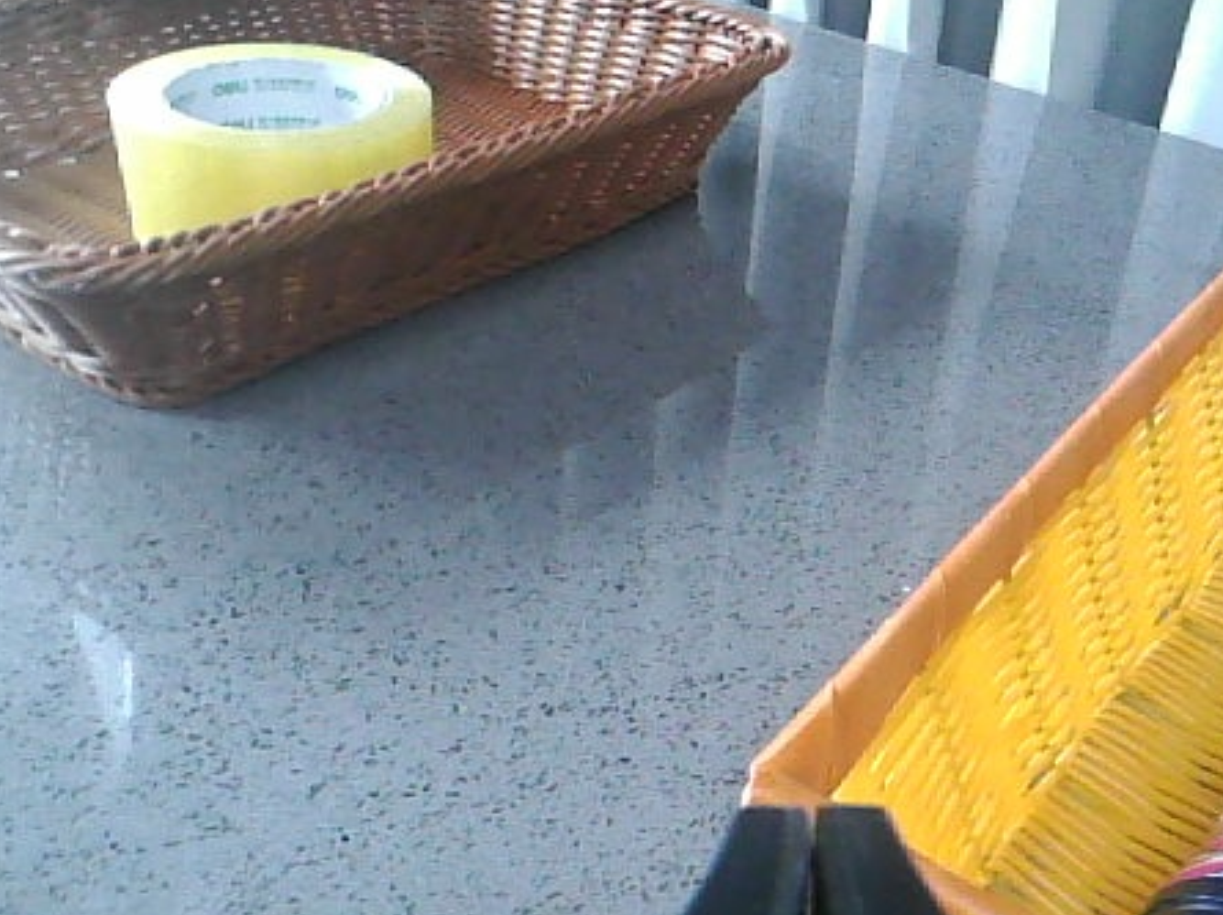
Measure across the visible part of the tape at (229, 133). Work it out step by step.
Real span ~ 11.4 cm
Edge pixels: (118, 155), (423, 84)
Apparent span = sqrt((423 - 118)**2 + (155 - 84)**2) = 313 px
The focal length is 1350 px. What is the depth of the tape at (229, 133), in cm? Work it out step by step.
Depth = focal length * real span / apparent span = 1350 * 11.4 / 313 = 49.2 cm
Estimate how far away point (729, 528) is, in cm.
42.0
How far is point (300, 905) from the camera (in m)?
0.300
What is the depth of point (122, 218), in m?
0.535
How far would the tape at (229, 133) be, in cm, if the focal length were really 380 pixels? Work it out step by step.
Depth = focal length * real span / apparent span = 380 * 11.4 / 313 = 13.8 cm
